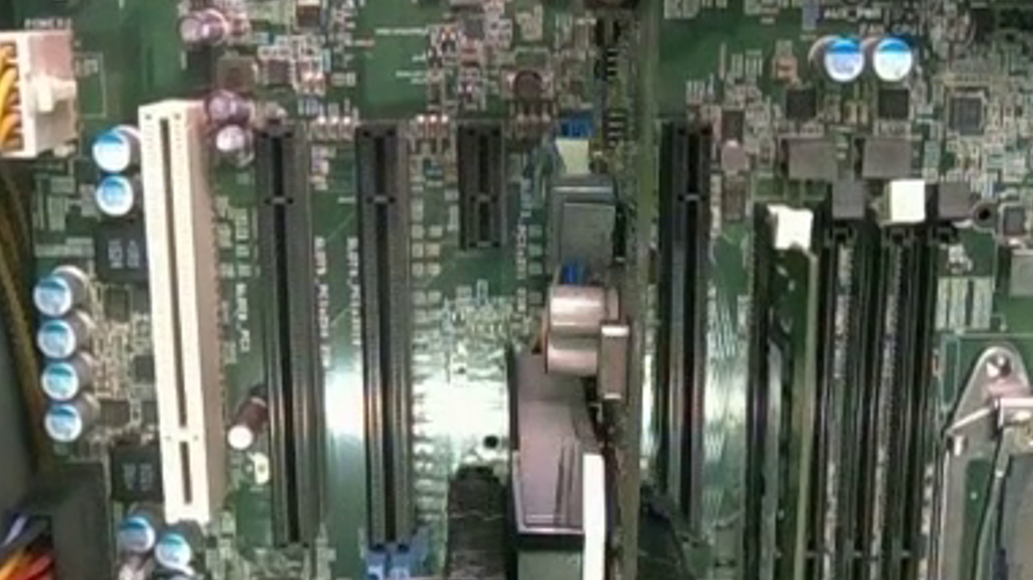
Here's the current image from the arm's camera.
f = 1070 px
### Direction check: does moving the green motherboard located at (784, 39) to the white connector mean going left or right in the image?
left

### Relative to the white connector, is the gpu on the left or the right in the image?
right

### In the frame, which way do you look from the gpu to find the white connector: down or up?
up

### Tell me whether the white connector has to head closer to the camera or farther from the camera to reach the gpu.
closer

